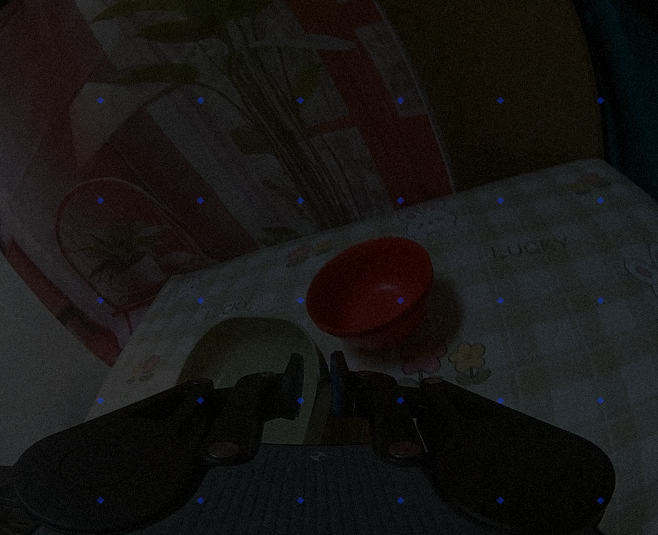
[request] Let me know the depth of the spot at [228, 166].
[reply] roughly 0.488m
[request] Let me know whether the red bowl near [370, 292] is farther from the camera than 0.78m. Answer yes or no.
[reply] no
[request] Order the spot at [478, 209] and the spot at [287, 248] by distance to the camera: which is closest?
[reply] the spot at [478, 209]
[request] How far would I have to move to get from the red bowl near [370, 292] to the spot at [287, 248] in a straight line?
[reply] roughly 0.242m
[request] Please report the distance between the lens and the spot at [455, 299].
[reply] roughly 0.275m
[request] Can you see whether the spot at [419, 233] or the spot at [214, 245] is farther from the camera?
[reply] the spot at [214, 245]
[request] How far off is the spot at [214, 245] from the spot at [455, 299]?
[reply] roughly 0.514m
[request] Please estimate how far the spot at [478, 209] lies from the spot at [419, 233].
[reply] roughly 0.091m
